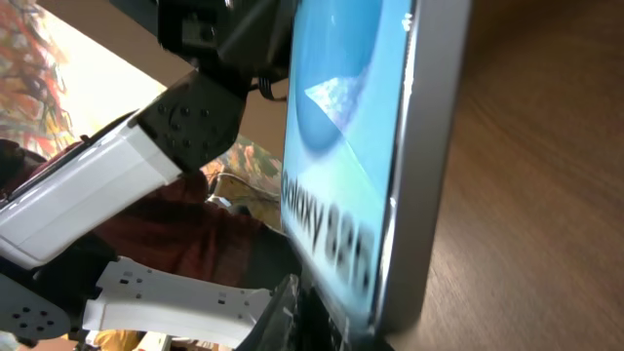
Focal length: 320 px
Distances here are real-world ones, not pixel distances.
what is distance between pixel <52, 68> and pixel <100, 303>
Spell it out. Two hundred sixty-six centimetres
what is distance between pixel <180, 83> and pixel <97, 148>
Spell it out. Nine centimetres
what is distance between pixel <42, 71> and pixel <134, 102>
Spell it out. Sixty-four centimetres
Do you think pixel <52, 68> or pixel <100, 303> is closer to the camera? Pixel <100, 303>
